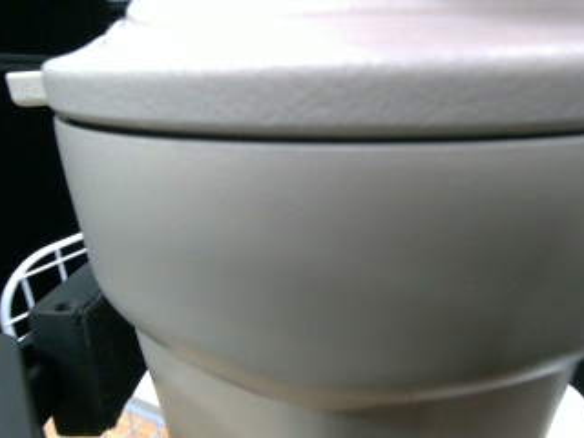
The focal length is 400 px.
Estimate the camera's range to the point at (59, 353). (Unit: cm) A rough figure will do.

7

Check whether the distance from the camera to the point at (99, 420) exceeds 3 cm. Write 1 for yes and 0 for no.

1

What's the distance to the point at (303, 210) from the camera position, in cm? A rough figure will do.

4

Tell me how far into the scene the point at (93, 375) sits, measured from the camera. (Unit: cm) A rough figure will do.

7

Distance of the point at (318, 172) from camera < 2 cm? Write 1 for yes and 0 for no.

0

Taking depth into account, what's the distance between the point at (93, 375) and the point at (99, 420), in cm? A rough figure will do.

1

